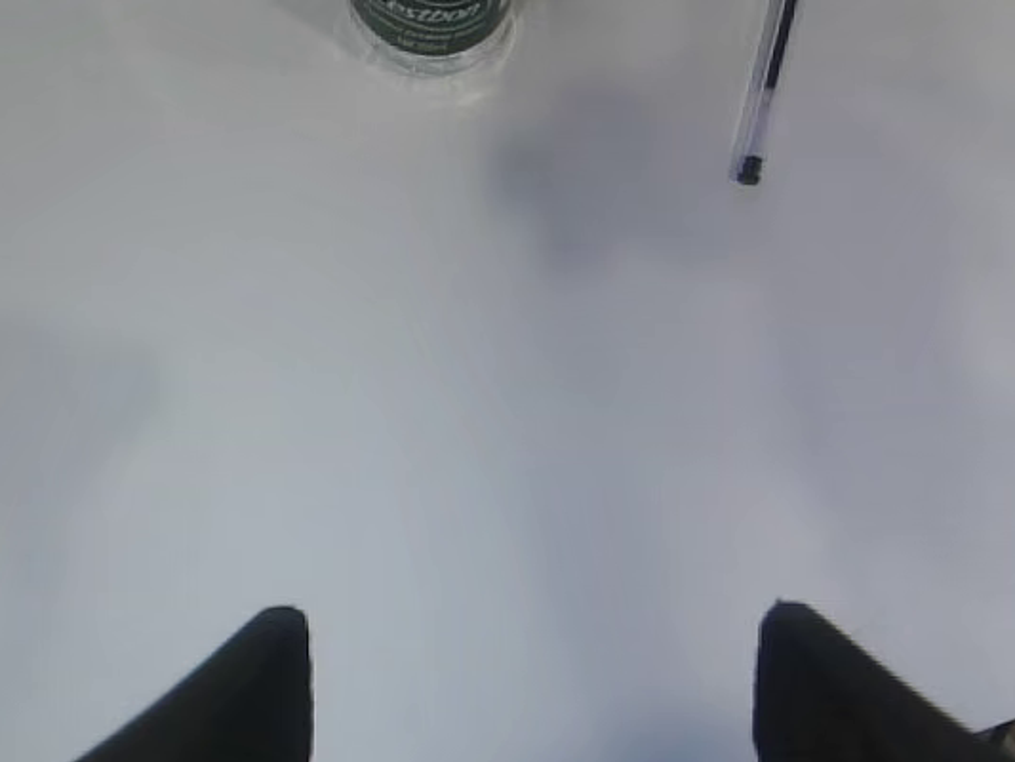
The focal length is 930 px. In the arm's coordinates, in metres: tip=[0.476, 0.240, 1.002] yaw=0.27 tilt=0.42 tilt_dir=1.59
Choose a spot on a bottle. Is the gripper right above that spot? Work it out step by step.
Bottle: at (425, 37)
Spot straight below the gripper: (459, 533)
Error right in the picture ≈ -0.014 m
Error up in the picture ≈ 0.166 m
Picture right, in the arm's axes = (cos(yaw), sin(yaw)) = (cos(0.27), sin(0.27)) = (0.964, 0.267)
Picture up, in the arm's axes = (-sin(yaw), cos(yaw)) = (-0.267, 0.964)
Move = error right × picture right + error up × picture up = -0.014 × (0.964, 0.267) + 0.166 × (-0.267, 0.964) = (-0.058, 0.156) m
Target = tip + move = (0.476, 0.240) + (-0.058, 0.156) = (0.418, 0.396) m
Distance to move = √((-0.058)² + 0.156²) = 0.166 m
Lined up (within 0.02 m)? 0.166 ≥ 0.02, so no
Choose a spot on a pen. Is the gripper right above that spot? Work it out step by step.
Pen: at (751, 151)
Spot straight below the gripper: (459, 533)
Error right in the picture ≈ 0.111 m
Error up in the picture ≈ 0.146 m
Picture right, in the arm's axes = (cos(yaw), sin(yaw)) = (cos(0.27), sin(0.27)) = (0.964, 0.267)
Picture up, in the arm's axes = (-sin(yaw), cos(yaw)) = (-0.267, 0.964)
Move = error right × picture right + error up × picture up = 0.111 × (0.964, 0.267) + 0.146 × (-0.267, 0.964) = (0.068, 0.170) m
Target = tip + move = (0.476, 0.240) + (0.068, 0.170) = (0.544, 0.410) m
Distance to move = √(0.068² + 0.170²) = 0.183 m
Lined up (within 0.02 m)? 0.183 ≥ 0.02, so no
